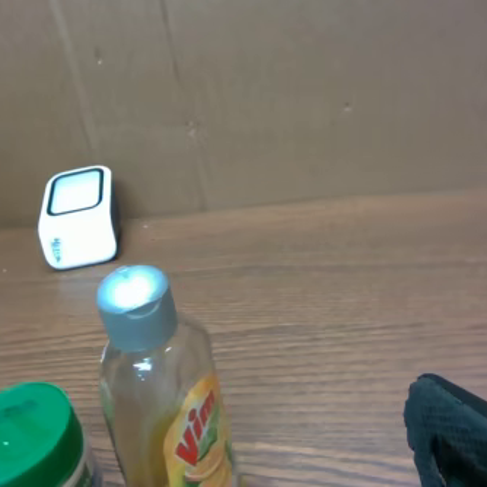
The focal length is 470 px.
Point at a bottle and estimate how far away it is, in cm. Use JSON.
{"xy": [161, 390], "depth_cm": 19.5}
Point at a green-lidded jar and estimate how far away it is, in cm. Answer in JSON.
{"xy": [18, 445], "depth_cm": 23.4}
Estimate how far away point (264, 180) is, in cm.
61.9
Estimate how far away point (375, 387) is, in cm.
32.3
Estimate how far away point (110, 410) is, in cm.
20.4
